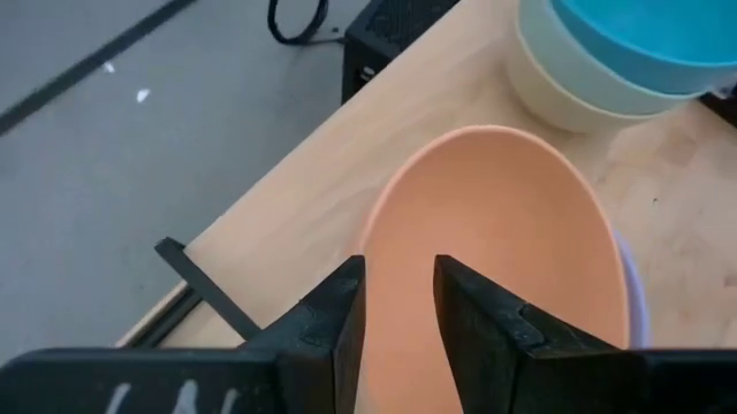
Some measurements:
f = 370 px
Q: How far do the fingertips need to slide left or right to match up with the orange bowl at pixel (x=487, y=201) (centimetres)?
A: 5.0 centimetres right.
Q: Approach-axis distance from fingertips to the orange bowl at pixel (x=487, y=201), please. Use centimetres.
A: About 8.7 centimetres.
